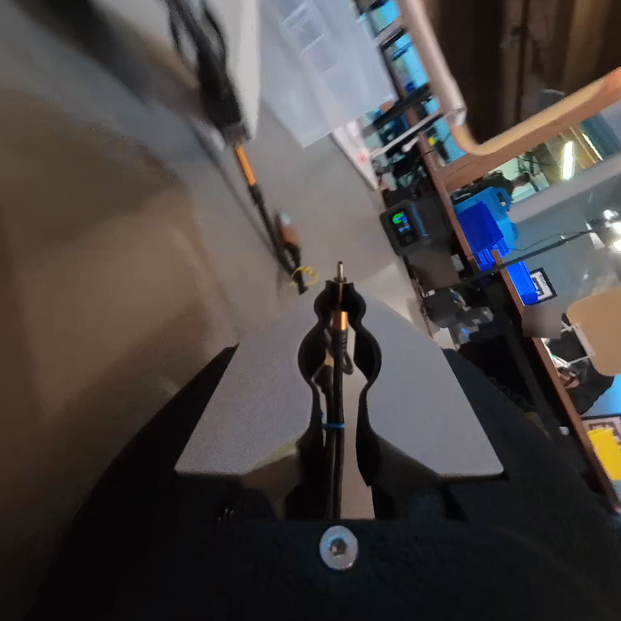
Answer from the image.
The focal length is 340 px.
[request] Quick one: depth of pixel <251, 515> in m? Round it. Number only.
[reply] 0.06
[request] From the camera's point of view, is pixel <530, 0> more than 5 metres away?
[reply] Nope.
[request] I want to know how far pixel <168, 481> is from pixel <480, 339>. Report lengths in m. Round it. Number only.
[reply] 1.99
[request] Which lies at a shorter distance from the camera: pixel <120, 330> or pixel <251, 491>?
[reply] pixel <251, 491>
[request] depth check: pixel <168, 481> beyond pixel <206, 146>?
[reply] Nope.
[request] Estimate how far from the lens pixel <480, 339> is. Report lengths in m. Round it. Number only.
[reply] 1.79
